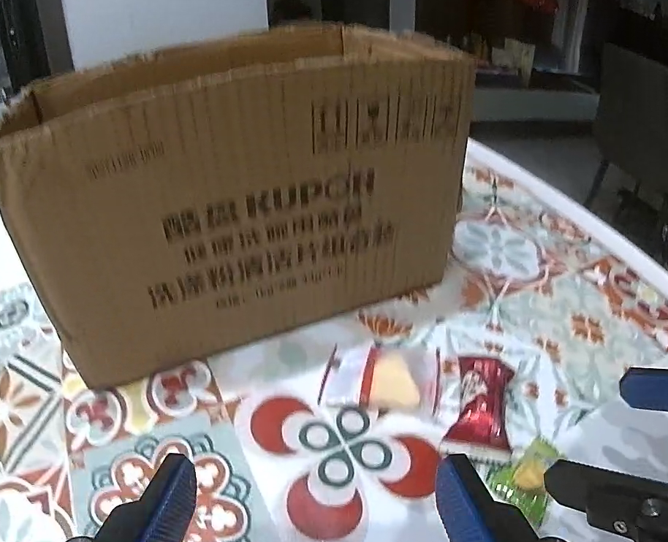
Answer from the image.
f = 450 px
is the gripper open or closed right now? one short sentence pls The gripper is open.
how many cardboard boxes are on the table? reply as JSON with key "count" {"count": 1}
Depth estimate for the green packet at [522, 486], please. 17.0 cm
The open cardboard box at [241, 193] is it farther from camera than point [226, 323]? nope
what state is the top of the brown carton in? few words open at the top
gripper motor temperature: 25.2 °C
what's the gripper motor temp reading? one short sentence The gripper motor temperature reads 25.2 °C.
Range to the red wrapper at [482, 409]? 19.6 cm
